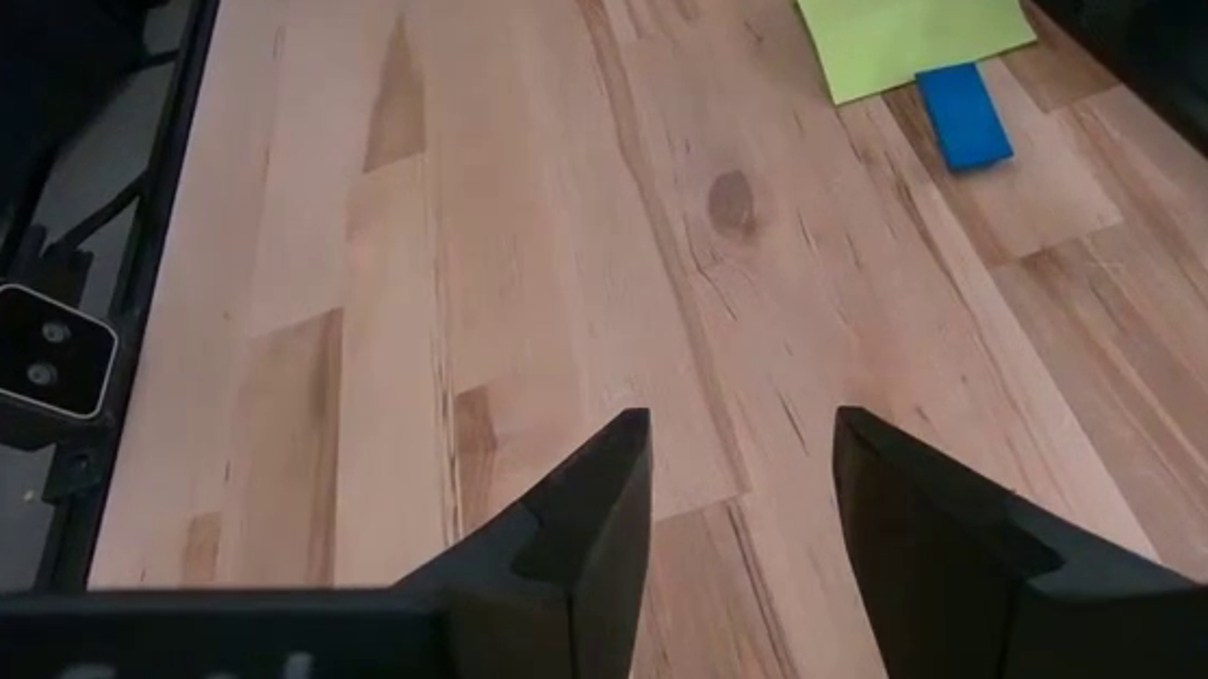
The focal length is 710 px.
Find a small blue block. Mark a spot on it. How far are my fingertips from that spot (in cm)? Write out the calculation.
Where the fingertips would meet: at (751, 436), depth ≈ 10.9 cm
Small blue block: at (959, 105), depth ≈ 23.9 cm
Ahead = object depth - fingertip depth = 23.9 - 10.9 = 13.0 cm
Right of the fingertips ≈ 8.3 cm
Down from the fingertips ≈ -9.0 cm
Distance = sqrt(ahead^2 + right^2 + down^2) = sqrt(13.0^2 + 8.3^2 + (-9.0)^2) = 17.9 cm
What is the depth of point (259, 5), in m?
0.414
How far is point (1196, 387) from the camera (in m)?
0.182
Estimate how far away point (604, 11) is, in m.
0.327
